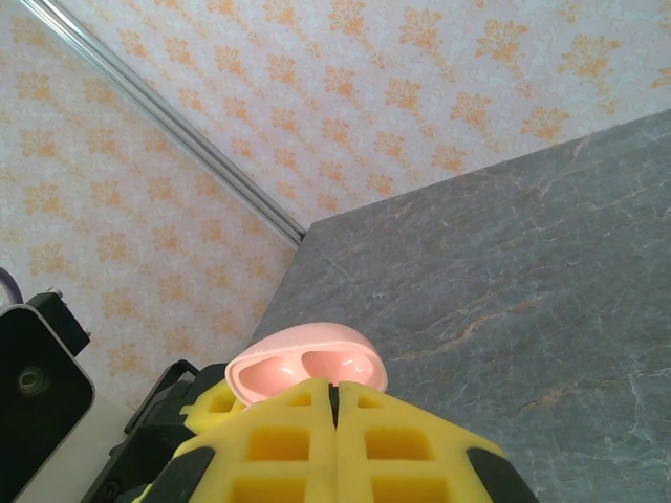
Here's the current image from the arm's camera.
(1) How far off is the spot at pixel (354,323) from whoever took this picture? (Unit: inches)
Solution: approx. 23.0 inches
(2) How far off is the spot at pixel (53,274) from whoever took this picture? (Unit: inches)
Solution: approx. 25.2 inches
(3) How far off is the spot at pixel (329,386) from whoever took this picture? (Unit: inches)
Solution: approx. 3.4 inches
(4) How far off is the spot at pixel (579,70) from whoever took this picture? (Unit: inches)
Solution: approx. 18.0 inches
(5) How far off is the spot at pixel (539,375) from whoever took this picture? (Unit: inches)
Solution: approx. 14.2 inches
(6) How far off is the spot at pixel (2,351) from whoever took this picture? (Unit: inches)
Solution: approx. 4.3 inches
